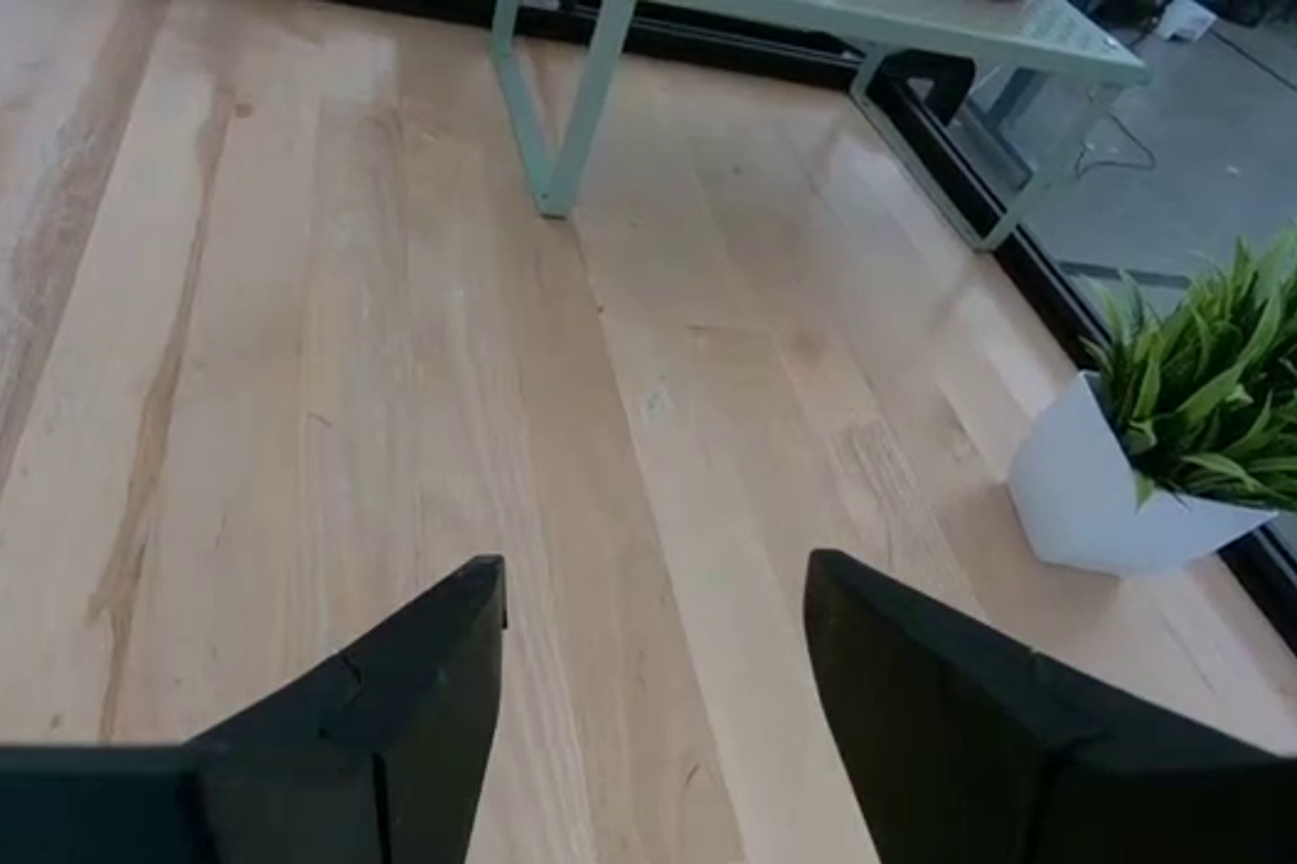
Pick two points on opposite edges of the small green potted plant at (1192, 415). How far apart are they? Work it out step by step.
Physical span ≈ 9.1 cm
Edge pixels: (1161, 319), (1232, 536)
Span in the image = √((1232 − 1161)² + (536 − 319)²) = 228 px
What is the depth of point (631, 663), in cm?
28.1
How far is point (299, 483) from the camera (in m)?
0.295
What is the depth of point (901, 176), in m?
0.583
